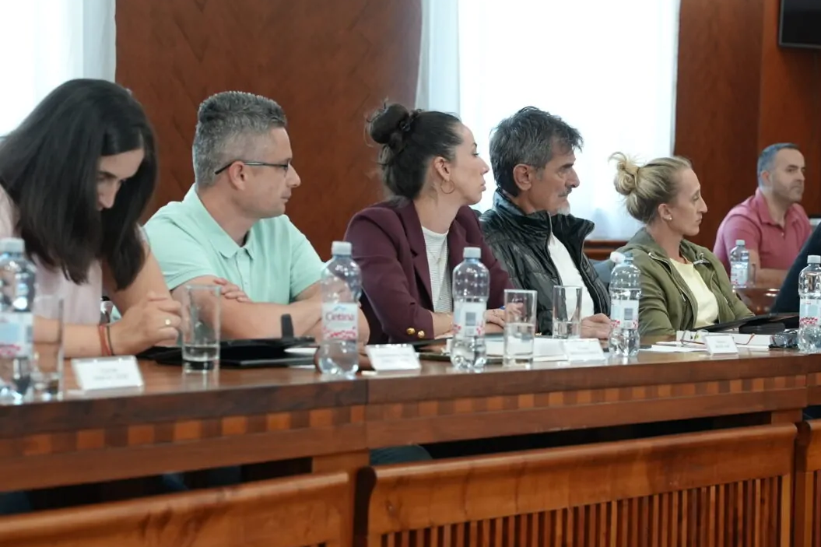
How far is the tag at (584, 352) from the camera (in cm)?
478.0
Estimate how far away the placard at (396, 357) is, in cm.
427.0
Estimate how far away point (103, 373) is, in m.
3.623
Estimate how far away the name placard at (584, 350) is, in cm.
478.0
